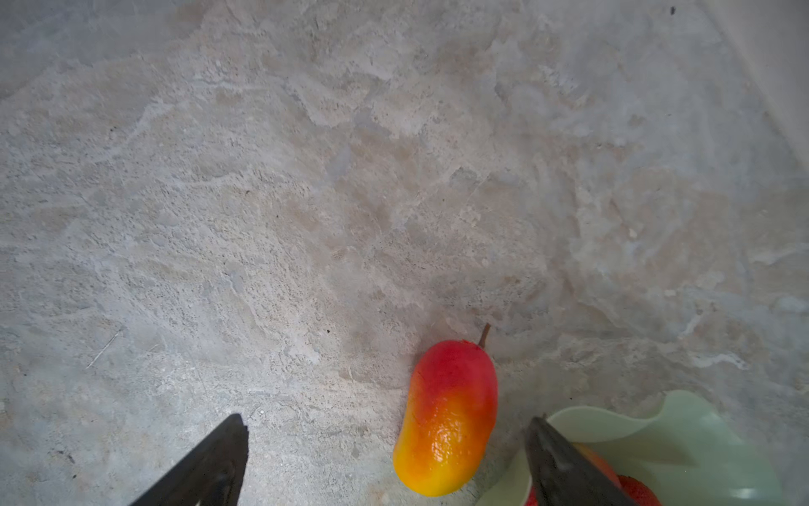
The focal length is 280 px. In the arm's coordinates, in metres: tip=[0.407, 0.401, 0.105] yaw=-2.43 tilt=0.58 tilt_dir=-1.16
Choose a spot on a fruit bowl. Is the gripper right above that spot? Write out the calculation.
Fruit bowl: at (681, 450)
Going straight down, the gripper lands at: (371, 359)
Gap right in the image ≈ 0.181 m
Gap up in the image ≈ -0.046 m
Image right, in the arm's axes = (cos(yaw), sin(yaw)) = (cos(-2.43), sin(-2.43)) = (-0.757, -0.653)
Image up, in the arm's axes = (-sin(yaw), cos(yaw)) = (0.653, -0.757)
Move = gap right × image right + gap up × image up = 0.181 × (-0.757, -0.653) + (-0.046) × (0.653, -0.757) = (-0.167, -0.083) m
New position = tip + move = (0.407, 0.401) + (-0.167, -0.083) = (0.240, 0.318) m
Distance to move = √((-0.167)² + (-0.083)²) = 0.186 m
Lined up (within 0.02 m)? 0.186 ≥ 0.02, so no
